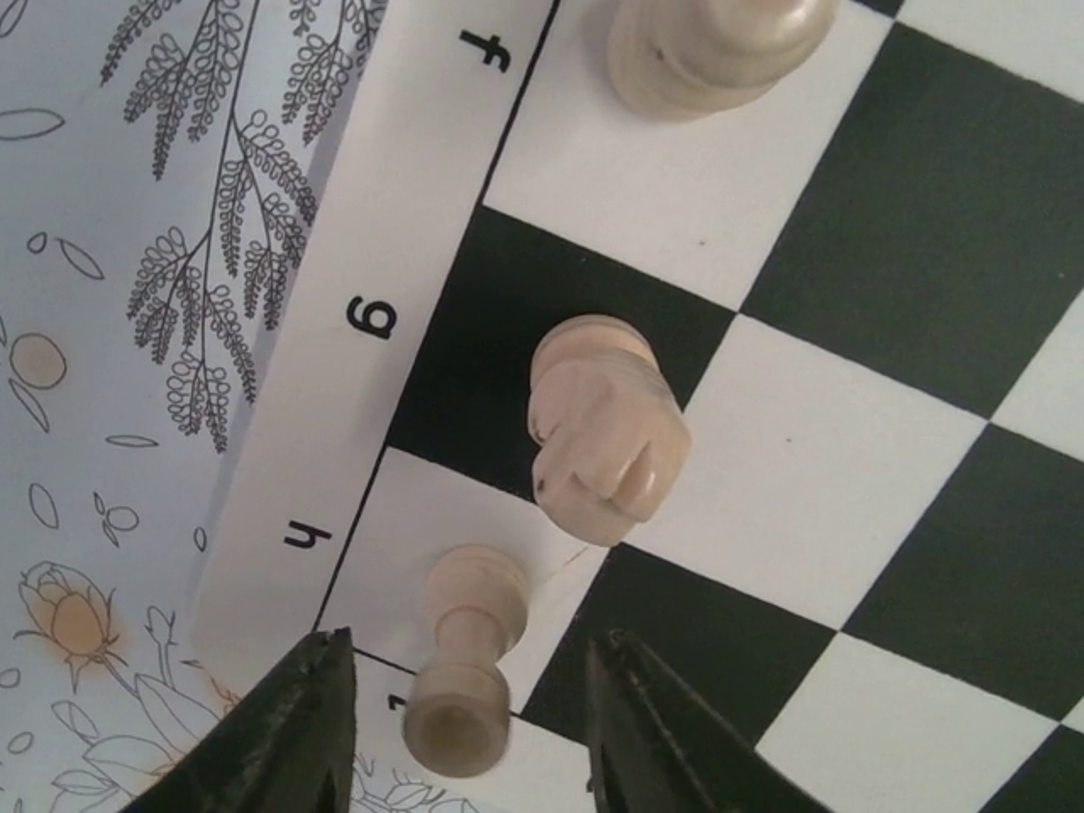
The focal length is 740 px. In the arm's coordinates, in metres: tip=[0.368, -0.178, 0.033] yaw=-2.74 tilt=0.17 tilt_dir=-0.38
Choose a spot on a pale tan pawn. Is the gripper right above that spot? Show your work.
Pale tan pawn: at (698, 51)
Where the gripper would land: (469, 669)
Error right in the image: about 0.020 m
Error up in the image: about 0.071 m
Image right, in the arm's axes = (cos(yaw), sin(yaw)) = (cos(-2.74), sin(-2.74)) = (-0.920, -0.391)
Image up, in the arm's axes = (-sin(yaw), cos(yaw)) = (0.391, -0.920)
Move = error right * image right + error up * image up = 0.020 * (-0.920, -0.391) + 0.071 * (0.391, -0.920) = (0.009, -0.073) m
New position = tip + move = (0.368, -0.178) + (0.009, -0.073) = (0.377, -0.251) m
Distance to move = sqrt(0.009^2 + (-0.073)^2) = 0.074 m
Lined up (within 0.02 m)? 0.074 >= 0.02, so no
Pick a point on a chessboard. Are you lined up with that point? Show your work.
Chessboard: at (873, 246)
Where the gripper would land: (469, 669)
Error right in the image: about 0.049 m
Error up in the image: about 0.052 m
Image right, in the arm's axes = (cos(yaw), sin(yaw)) = (cos(-2.74), sin(-2.74)) = (-0.920, -0.391)
Image up, in the arm's axes = (-sin(yaw), cos(yaw)) = (0.391, -0.920)
Move = error right * image right + error up * image up = 0.049 * (-0.920, -0.391) + 0.052 * (0.391, -0.920) = (-0.025, -0.067) m
New position = tip + move = (0.368, -0.178) + (-0.025, -0.067) = (0.343, -0.245) m
Distance to move = sqrt((-0.025)^2 + (-0.067)^2) = 0.072 m
Lined up (within 0.02 m)? 0.072 >= 0.02, so no
